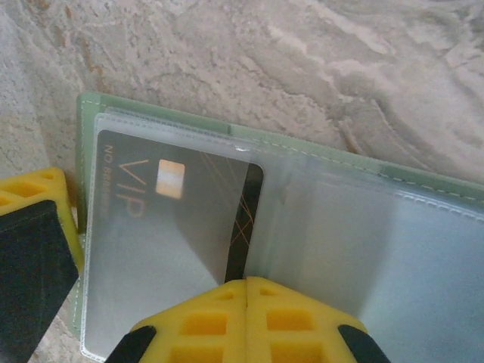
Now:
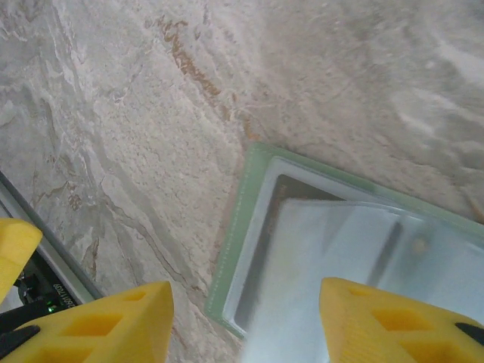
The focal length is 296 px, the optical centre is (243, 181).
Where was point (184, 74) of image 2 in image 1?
out of view
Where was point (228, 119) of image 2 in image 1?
[62, 45]
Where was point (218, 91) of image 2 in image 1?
[46, 4]
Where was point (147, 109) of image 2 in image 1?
out of view
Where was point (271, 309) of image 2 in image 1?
[126, 297]
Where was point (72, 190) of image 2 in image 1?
out of view
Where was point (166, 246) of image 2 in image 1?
hidden
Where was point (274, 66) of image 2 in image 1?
out of view
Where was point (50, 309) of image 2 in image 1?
out of view
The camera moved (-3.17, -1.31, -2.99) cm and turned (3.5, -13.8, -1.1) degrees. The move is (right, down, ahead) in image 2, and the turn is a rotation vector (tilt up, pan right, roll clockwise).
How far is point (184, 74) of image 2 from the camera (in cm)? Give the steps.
In image 1: out of view, so can't triangulate
Depth ≈ 17.7 cm
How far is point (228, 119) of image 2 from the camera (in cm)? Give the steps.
In image 1: (62, 45)
Lens distortion: small
With the camera's turn undone = (62, 45) rotated by (-3.5, 13.8, 1.1) degrees = (154, 77)
Disparity in x = 154 − 228 = -74 px
Pixels from centre = 154 − 243 = -89 px
Depth = (focal length × move right − pixels from centre × move ahead) / disparity = (296 × (-3.17) − (-89) × (-2.99)) / (-74) = (-938.32 − 266.11) / (-74) = -1204.43 / (-74) = 16.3 cm
